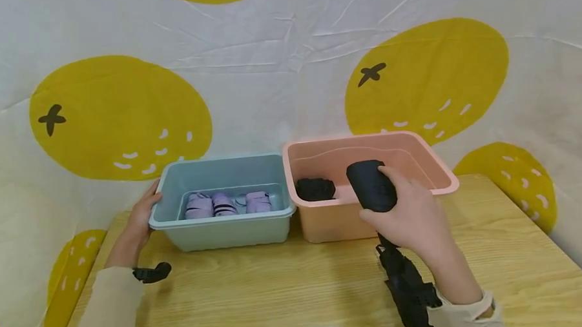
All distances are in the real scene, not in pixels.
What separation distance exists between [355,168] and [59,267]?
1.886 feet

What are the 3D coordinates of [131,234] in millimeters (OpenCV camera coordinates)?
(-286, 143, 522)

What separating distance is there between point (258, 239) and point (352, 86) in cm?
41.3

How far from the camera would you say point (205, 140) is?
0.682m

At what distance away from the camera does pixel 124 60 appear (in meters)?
0.517

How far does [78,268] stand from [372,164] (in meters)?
0.620

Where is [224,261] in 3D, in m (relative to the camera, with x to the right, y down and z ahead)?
(-0.146, 0.239, 0.641)

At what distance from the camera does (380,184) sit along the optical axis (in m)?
0.447

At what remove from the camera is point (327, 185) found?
732mm

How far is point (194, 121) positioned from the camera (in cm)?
64.2

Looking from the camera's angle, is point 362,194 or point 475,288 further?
point 362,194

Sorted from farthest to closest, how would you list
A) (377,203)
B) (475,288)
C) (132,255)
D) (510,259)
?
(510,259) > (132,255) > (377,203) > (475,288)

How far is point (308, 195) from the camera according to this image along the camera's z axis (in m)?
0.791

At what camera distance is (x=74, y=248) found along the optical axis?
585 millimetres

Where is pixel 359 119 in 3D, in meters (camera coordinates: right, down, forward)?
(0.158, -0.112, 0.700)

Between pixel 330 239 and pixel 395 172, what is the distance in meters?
0.300

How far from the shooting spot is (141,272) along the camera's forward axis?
1.645ft

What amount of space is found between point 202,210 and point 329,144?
13.95 inches

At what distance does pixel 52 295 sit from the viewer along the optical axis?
1.636ft

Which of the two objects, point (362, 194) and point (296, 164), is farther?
point (296, 164)

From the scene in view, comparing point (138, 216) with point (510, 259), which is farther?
point (510, 259)

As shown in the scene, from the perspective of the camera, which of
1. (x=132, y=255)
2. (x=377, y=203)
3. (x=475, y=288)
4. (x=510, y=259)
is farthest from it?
(x=510, y=259)

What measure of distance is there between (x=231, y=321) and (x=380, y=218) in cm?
36.6
